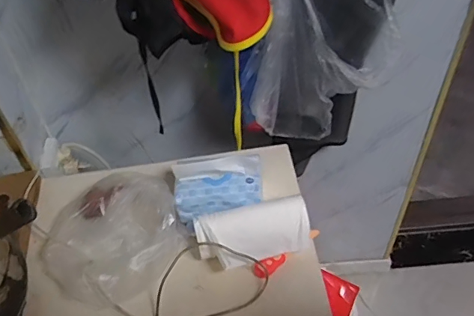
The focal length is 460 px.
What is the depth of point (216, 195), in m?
0.741
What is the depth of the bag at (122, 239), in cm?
74.5
